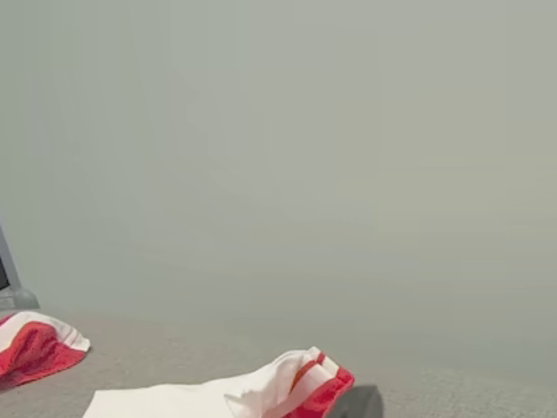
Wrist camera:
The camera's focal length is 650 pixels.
Is the spot at pixel (80, 348) set back farther from the camera than the spot at pixel (545, 187)? Return a boolean.
false

Please tell me the depth of the spot at pixel (547, 116) as seen from the camera. Answer in m.
roughly 0.604 m

Is the spot at pixel (169, 15) less than 1 m out from the lens? Return a boolean.
true

depth check: the spot at pixel (484, 220) vs the spot at pixel (284, 121), which is farther
the spot at pixel (284, 121)

Estimate the true distance between the spot at pixel (284, 121) and the spot at pixel (484, 220). Answer in m.
roughly 0.248 m

0.41 m — is the spot at pixel (212, 106) closer than that to the camera? Return a boolean.
false

